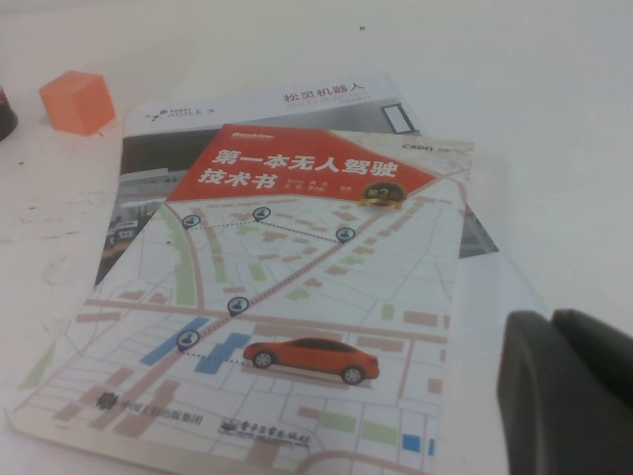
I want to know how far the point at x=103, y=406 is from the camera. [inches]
9.8
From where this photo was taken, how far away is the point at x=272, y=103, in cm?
45.5
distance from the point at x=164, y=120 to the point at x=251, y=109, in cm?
6.5
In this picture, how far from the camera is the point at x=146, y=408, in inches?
9.7
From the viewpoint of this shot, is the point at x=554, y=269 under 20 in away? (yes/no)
yes
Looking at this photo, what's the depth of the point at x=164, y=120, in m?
0.446
